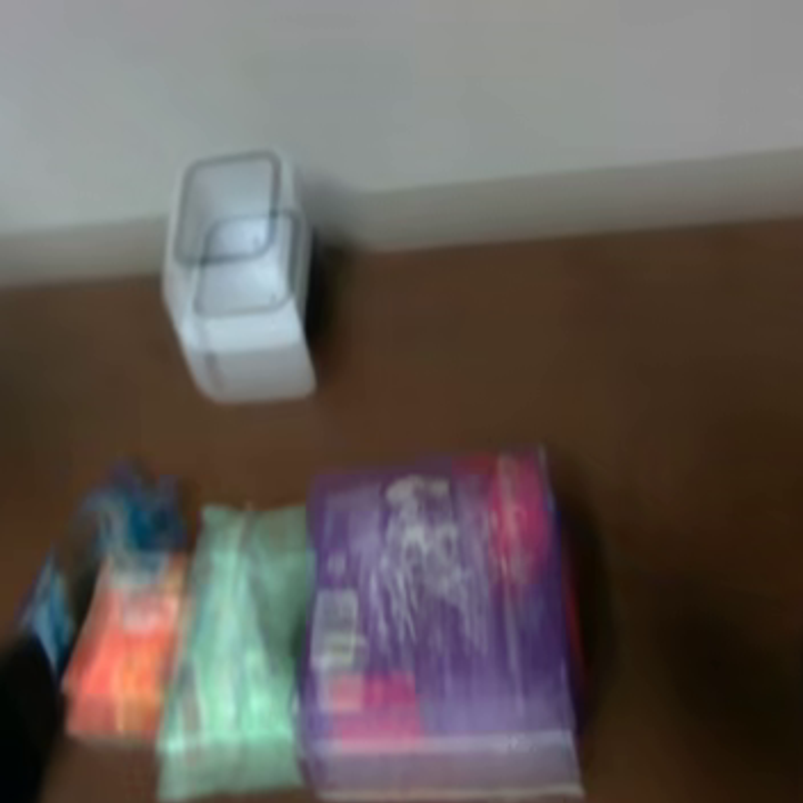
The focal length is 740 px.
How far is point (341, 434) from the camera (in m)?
0.441
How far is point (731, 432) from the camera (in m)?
0.386
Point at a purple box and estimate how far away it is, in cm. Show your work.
Location: (439, 683)
Edge pixels: (311, 629), (573, 623)
Size in pixels = √((573 - 311)² + (629 - 623)²) = 262 px
True size ≈ 10.8 cm
Depth = focal length · true size / size in pixels = 740 · 10.8 / 262 = 30.5 cm
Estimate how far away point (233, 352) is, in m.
0.471
